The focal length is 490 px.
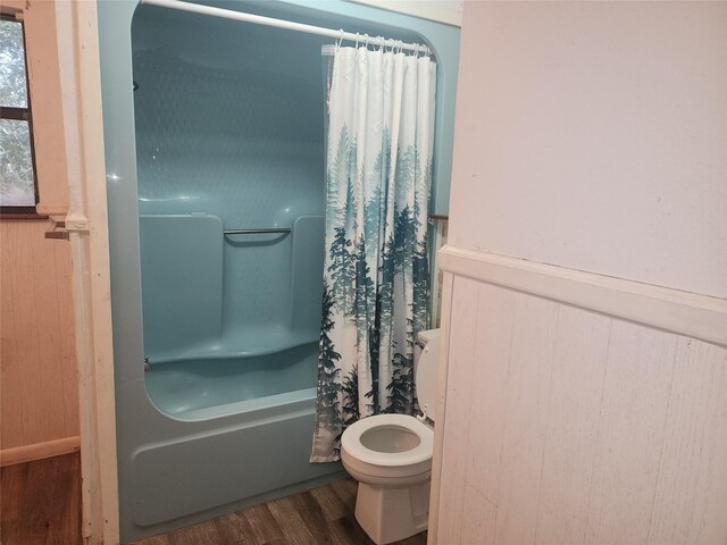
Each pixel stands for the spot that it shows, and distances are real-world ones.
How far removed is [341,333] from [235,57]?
62.9 inches

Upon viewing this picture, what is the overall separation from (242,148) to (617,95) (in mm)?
2365

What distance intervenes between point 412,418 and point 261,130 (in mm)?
1756

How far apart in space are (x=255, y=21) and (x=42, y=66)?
968mm

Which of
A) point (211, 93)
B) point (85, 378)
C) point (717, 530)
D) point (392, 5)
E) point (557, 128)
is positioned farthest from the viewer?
point (211, 93)

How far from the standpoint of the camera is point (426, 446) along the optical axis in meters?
1.88

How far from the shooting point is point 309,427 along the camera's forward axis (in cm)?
213

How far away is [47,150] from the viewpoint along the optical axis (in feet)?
7.00

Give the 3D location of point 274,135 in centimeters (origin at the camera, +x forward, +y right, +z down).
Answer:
(281, -51, -78)

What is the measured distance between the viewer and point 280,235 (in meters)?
2.88

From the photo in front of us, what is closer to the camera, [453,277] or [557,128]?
[557,128]

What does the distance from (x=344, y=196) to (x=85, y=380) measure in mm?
1166

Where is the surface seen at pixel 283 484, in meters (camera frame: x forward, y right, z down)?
(2.10, -0.34, 0.90)

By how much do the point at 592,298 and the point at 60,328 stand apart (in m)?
2.29

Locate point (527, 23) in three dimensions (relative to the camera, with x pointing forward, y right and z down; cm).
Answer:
(77, 26, -39)

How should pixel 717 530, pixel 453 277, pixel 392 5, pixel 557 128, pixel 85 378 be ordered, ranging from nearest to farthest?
pixel 717 530 < pixel 557 128 < pixel 453 277 < pixel 85 378 < pixel 392 5

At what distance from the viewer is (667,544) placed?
0.62m

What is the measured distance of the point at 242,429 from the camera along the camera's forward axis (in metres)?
1.98

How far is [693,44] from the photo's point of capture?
1.87 feet

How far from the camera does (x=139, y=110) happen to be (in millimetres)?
2465

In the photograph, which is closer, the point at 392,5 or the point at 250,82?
the point at 392,5

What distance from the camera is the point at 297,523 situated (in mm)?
1960

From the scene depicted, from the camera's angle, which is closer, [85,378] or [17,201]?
[85,378]
